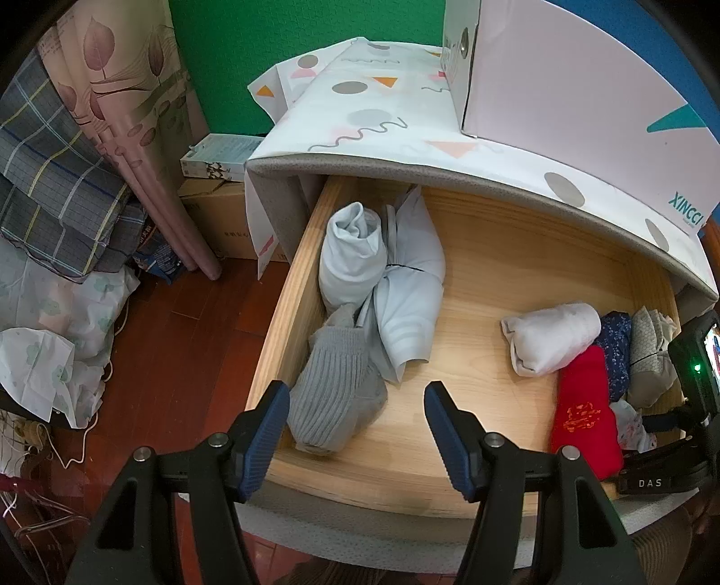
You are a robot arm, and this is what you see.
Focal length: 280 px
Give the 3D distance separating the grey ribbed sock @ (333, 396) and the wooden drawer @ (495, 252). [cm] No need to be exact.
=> A straight line from the grey ribbed sock @ (333, 396) to the wooden drawer @ (495, 252) would be 23 cm long.
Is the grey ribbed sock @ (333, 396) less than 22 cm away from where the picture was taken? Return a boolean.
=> True
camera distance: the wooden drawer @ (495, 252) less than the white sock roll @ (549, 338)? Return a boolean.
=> False
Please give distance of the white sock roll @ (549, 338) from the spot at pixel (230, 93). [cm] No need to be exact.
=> A string stretched from the white sock roll @ (549, 338) to the spot at pixel (230, 93) would measure 69 cm.
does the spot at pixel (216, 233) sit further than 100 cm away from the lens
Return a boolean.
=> False
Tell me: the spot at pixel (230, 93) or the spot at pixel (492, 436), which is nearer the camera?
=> When the spot at pixel (230, 93) and the spot at pixel (492, 436) are compared by distance to the camera, the closer is the spot at pixel (492, 436).
